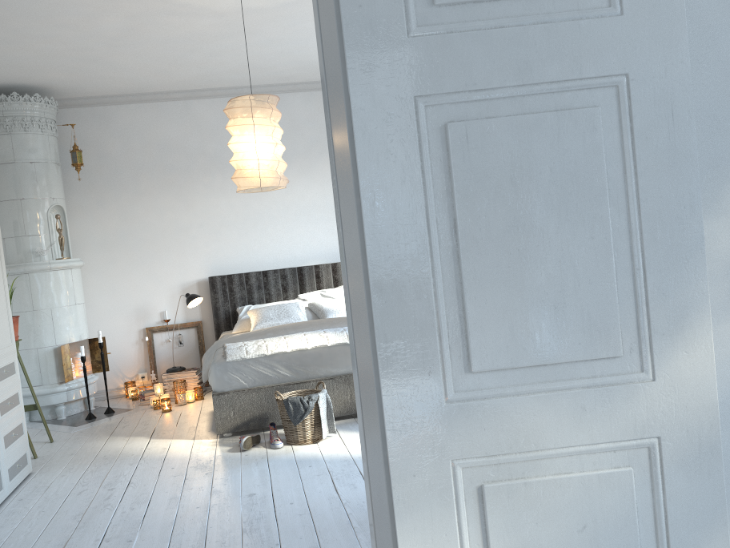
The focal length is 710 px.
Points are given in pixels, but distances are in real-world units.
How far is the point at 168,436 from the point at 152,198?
2.63 metres

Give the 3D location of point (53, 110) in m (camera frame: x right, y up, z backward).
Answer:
(-2.70, 1.42, -6.14)

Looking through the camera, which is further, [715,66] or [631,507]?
[715,66]

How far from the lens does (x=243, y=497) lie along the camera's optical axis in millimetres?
3594

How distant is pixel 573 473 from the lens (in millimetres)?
1422

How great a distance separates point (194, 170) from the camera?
682 centimetres

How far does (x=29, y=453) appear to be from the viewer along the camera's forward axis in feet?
14.5

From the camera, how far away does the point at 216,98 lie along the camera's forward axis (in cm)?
684

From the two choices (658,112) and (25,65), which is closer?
(658,112)

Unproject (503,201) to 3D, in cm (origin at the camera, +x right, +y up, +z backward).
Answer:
(27, 14, -139)

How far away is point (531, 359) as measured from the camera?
1.40 meters

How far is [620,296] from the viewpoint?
4.62 ft

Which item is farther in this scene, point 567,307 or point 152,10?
point 152,10

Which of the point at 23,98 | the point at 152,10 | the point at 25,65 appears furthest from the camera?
the point at 23,98

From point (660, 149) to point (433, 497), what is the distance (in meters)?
0.82

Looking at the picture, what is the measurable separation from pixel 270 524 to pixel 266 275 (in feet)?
12.5

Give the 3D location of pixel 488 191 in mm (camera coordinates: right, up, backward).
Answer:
(241, 160, -1387)

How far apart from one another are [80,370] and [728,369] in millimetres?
5683

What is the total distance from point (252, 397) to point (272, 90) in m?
3.35

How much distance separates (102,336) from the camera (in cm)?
671

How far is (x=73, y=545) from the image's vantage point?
10.4ft

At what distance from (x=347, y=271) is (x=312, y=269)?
524cm

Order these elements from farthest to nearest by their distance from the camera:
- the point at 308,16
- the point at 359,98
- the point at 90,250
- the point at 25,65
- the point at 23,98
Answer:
1. the point at 90,250
2. the point at 23,98
3. the point at 25,65
4. the point at 308,16
5. the point at 359,98
